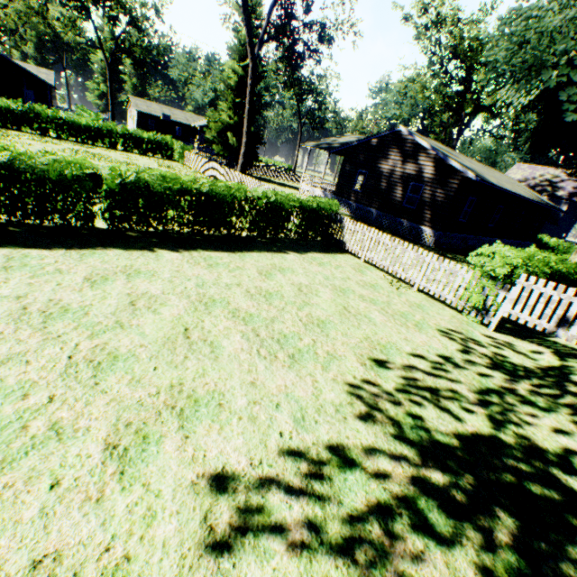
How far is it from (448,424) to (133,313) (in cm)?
552

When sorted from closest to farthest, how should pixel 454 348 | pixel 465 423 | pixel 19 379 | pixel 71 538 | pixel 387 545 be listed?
pixel 71 538, pixel 387 545, pixel 19 379, pixel 465 423, pixel 454 348

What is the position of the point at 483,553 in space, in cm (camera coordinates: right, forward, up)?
(197, 291, -267)

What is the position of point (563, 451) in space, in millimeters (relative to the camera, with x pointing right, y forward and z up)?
(4282, 4500, -2538)

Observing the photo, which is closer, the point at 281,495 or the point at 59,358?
the point at 281,495

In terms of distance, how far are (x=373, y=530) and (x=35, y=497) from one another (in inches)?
122

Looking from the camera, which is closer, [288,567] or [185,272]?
[288,567]

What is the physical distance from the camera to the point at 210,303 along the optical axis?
19.9ft

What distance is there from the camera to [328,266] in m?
10.2

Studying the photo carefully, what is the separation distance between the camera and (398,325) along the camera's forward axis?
283 inches

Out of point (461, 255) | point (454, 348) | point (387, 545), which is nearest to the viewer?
point (387, 545)

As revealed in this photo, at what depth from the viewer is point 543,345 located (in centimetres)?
768

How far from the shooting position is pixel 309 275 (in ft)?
29.3

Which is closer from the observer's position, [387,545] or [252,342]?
[387,545]

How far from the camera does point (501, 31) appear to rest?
18.6 metres

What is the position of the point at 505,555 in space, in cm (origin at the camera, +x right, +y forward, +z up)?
(220, 293, -272)

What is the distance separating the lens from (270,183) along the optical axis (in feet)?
109

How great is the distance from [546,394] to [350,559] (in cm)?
567

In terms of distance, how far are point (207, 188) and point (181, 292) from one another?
13.9 feet

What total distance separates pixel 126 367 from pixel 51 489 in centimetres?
160

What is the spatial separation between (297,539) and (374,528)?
812 millimetres

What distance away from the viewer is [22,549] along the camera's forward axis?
218cm

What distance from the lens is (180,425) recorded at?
3.40 m
